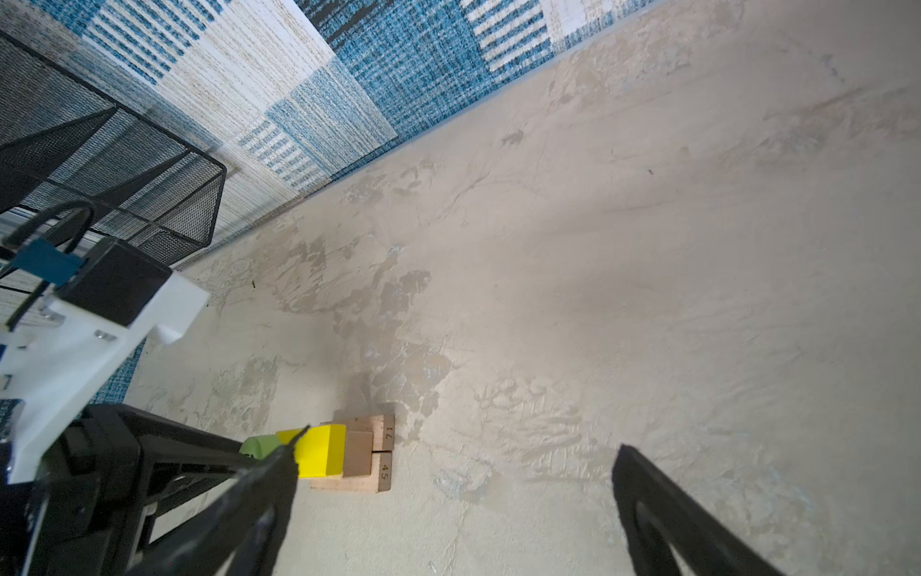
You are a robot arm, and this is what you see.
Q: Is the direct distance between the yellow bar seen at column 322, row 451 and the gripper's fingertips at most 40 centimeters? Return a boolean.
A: True
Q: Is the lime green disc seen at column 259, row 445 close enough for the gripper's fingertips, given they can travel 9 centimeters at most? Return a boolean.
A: False
